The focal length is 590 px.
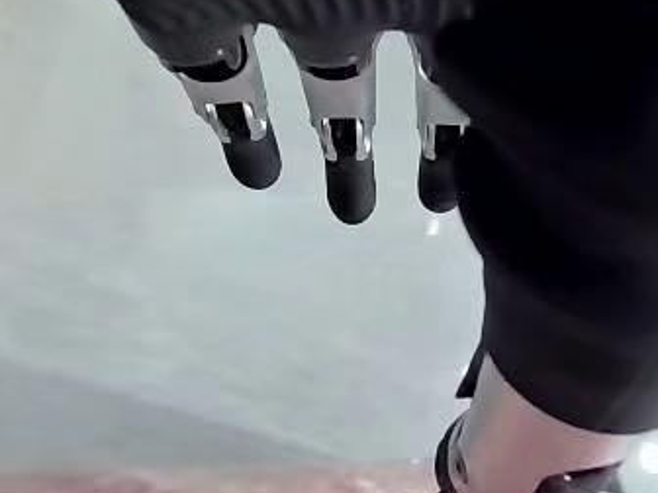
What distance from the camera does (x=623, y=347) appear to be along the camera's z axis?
0.066 m

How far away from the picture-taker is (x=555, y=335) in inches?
2.77

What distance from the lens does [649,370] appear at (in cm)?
6.9

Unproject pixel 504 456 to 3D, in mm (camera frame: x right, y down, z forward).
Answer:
(29, 36, 95)

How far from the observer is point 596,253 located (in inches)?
2.43

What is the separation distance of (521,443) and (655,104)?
0.195 feet

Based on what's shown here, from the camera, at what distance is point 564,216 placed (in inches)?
2.41

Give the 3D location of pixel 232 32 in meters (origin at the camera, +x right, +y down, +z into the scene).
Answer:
(-0.015, -0.034, 0.100)

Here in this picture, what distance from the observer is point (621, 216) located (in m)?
0.057

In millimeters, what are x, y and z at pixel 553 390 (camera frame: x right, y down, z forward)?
(31, 20, 78)

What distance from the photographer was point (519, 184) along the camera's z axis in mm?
64

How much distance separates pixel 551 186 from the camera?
2.37 inches

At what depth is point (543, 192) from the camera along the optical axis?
0.062 m

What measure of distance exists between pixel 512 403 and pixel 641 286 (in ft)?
0.105
